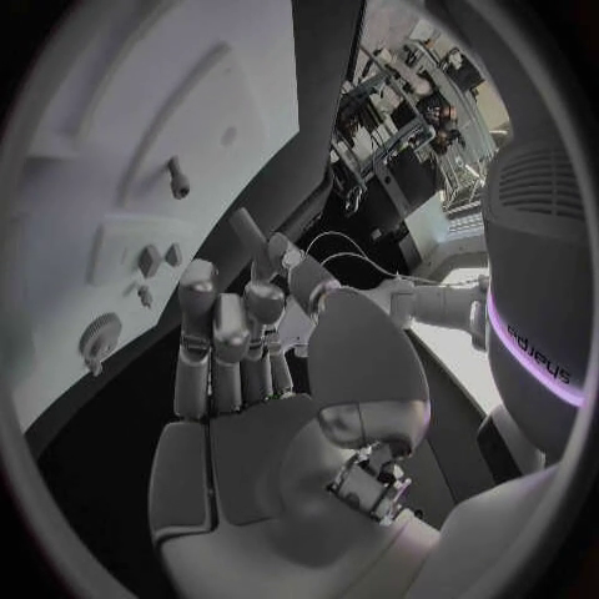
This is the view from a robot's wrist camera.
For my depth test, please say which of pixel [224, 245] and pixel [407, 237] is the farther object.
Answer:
pixel [407, 237]
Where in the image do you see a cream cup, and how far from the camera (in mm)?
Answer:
I don't see a cream cup.
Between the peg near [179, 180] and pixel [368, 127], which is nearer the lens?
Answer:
the peg near [179, 180]
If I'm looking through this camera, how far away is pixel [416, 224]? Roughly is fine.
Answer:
2847 mm
